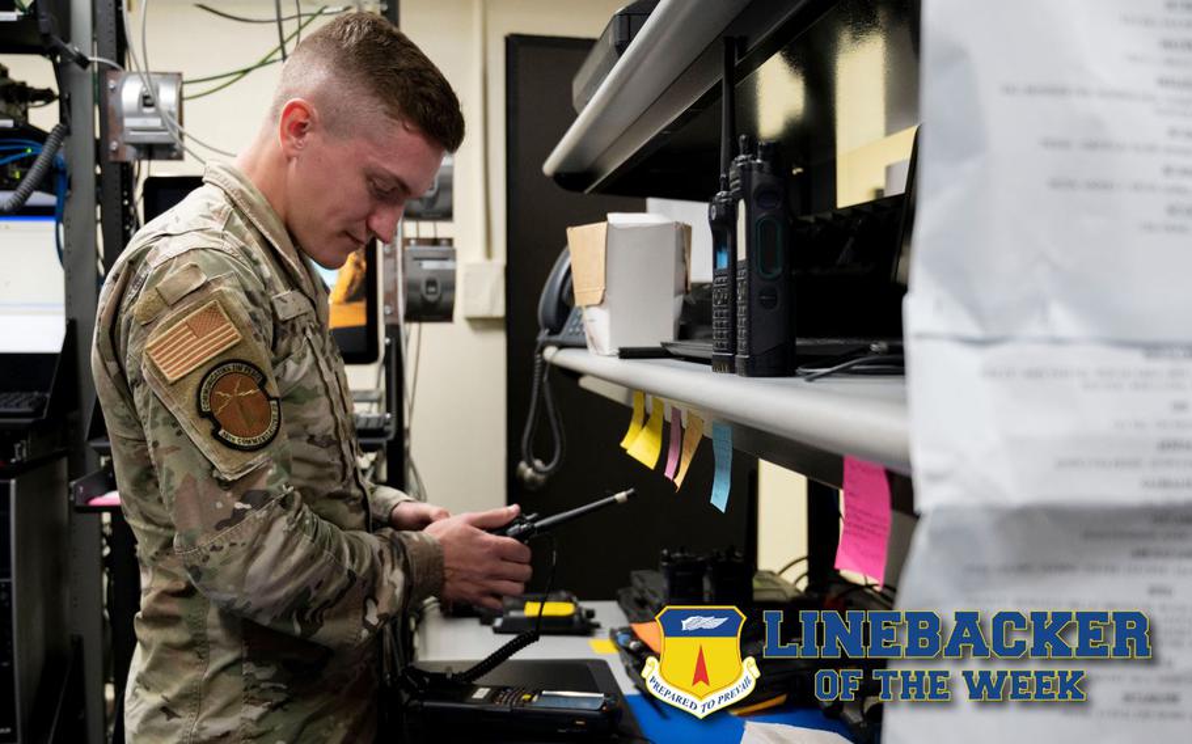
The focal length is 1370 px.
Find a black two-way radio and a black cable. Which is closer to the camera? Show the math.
Black two-way radio: pixel (723, 231), depth: about 107.9 cm
Black cable: pixel (520, 637), depth: about 145.1 cm
Compare the depths: 107.9 < 145.1
Closer: black two-way radio
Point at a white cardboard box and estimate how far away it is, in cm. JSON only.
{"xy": [629, 279], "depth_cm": 148.3}
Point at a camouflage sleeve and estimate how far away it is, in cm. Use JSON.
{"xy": [252, 465], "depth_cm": 120.3}
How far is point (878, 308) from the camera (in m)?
1.248
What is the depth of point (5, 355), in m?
2.117
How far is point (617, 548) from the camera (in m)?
2.783
